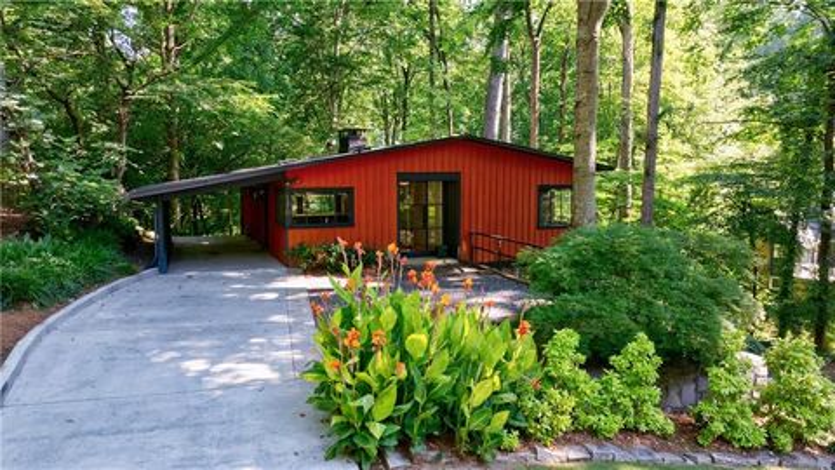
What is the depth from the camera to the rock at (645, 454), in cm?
420.7
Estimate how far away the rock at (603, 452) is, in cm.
415.6
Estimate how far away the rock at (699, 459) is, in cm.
426.2
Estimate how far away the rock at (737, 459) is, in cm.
428.5
